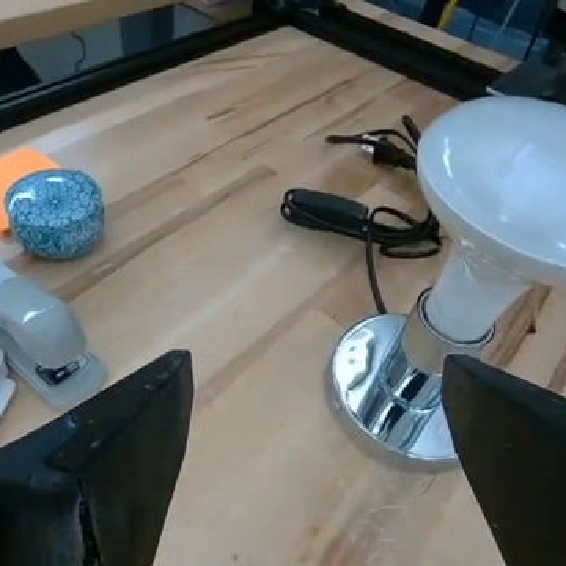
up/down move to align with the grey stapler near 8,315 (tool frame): 1.7 in down
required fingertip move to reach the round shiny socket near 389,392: 2.5 in to the right, 3.9 in down, 6.1 in forward
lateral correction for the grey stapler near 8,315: left
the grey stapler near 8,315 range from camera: 9.9 in
